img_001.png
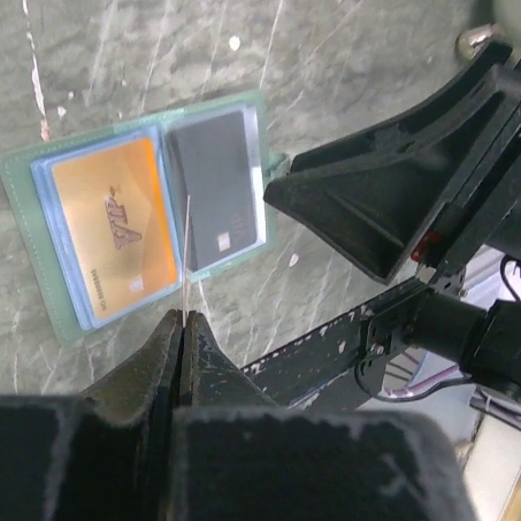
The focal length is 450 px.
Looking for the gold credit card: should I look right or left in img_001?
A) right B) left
B
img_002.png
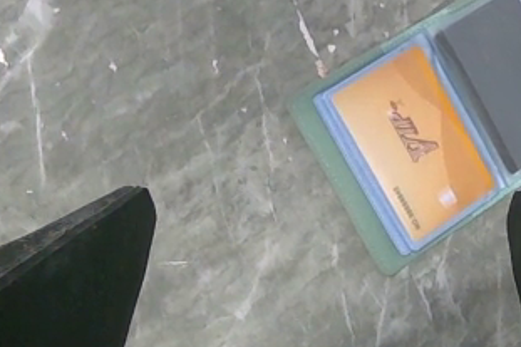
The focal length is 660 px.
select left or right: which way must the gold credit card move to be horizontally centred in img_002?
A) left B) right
A
